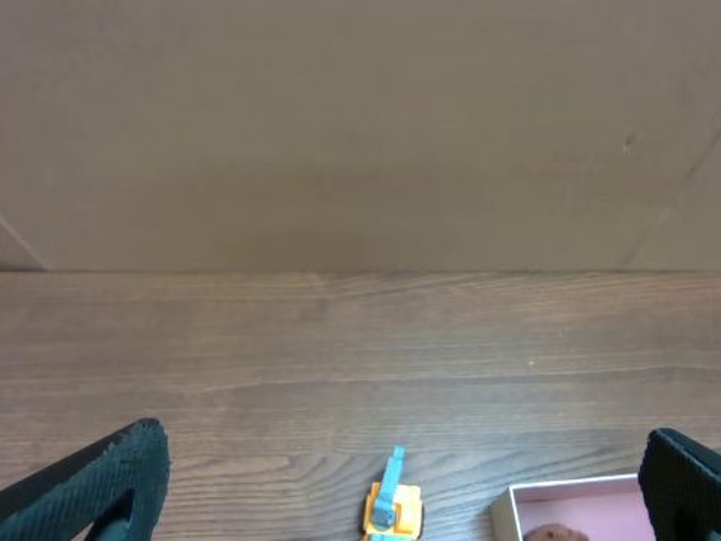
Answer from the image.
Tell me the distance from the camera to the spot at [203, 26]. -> 41.1 centimeters.
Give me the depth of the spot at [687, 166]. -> 52.1 centimeters.
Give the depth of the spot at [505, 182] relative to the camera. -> 55.1 centimeters.
